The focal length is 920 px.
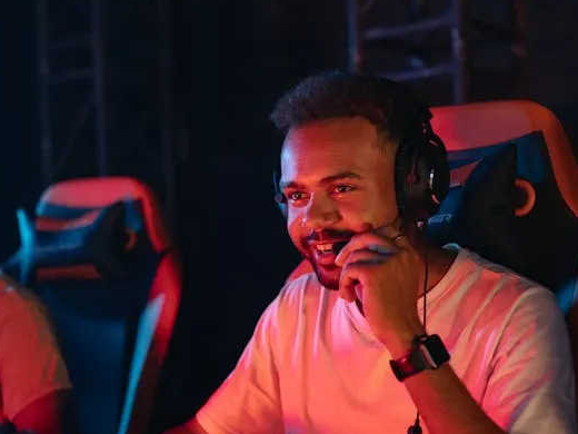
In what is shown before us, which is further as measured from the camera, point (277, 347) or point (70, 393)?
point (70, 393)

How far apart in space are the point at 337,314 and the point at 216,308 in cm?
105

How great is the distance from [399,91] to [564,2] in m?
2.65

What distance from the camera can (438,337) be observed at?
1055 millimetres

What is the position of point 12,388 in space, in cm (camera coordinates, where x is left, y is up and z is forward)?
(54, -33, 175)

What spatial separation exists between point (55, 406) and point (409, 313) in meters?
0.90

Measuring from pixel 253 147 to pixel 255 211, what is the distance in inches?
74.0

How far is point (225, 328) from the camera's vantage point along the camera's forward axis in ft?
7.58

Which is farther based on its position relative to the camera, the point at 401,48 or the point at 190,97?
the point at 190,97

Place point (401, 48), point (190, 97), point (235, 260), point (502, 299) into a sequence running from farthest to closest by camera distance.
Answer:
point (190, 97)
point (401, 48)
point (235, 260)
point (502, 299)

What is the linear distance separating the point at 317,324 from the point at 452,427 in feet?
1.27

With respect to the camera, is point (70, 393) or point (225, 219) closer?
point (70, 393)

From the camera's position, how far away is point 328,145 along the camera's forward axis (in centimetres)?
127

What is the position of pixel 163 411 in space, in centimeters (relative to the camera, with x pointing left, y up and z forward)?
(24, -37, 173)

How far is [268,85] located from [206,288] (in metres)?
1.93

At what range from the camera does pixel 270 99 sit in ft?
13.7

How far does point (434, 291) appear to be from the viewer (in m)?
1.28

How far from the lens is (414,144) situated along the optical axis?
1.23 metres

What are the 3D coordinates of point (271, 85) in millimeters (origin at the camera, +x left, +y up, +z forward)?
(79, 596, 4195)

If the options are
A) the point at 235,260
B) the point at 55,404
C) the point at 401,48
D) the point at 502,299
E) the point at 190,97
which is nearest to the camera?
the point at 502,299

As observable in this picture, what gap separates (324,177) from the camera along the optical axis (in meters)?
1.27

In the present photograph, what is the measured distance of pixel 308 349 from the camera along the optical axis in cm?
136

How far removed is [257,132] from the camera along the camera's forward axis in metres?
4.22
